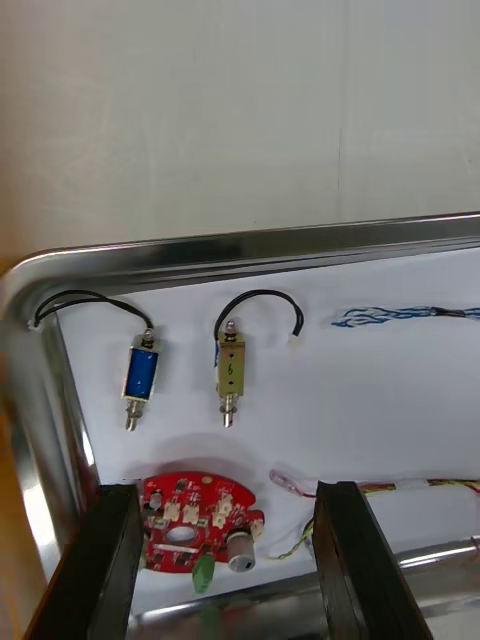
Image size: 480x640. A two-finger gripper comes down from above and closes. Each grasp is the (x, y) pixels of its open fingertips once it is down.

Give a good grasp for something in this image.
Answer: [[195, 380], [259, 377]]

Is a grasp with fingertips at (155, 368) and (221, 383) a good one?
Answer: No

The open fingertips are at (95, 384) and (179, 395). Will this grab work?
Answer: Yes

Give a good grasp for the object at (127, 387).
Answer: [[103, 376], [173, 390]]

